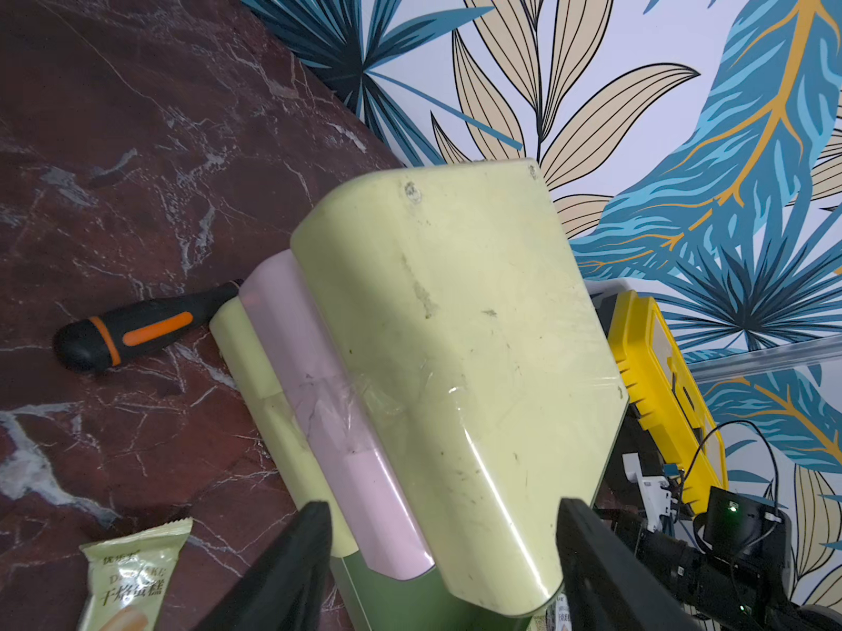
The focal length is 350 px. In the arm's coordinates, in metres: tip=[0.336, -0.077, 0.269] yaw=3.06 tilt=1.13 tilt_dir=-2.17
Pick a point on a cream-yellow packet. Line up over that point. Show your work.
Cream-yellow packet: at (133, 561)
Where the gripper would land: (191, 499)
Error right in the image: about -0.026 m
Error up in the image: about -0.032 m
Image right, in the arm's axes = (cos(yaw), sin(yaw)) = (cos(3.06), sin(3.06)) = (-0.997, 0.082)
Image up, in the arm's axes = (-sin(yaw), cos(yaw)) = (-0.082, -0.997)
Move = error right * image right + error up * image up = -0.026 * (-0.997, 0.082) + (-0.032) * (-0.082, -0.997) = (0.029, 0.030) m
New position = tip + move = (0.336, -0.077) + (0.029, 0.030) = (0.365, -0.047) m
Length of the move = sqrt(0.029^2 + 0.030^2) = 0.042 m
Lined up to begin with (within 0.02 m)? 0.042 >= 0.02, so no
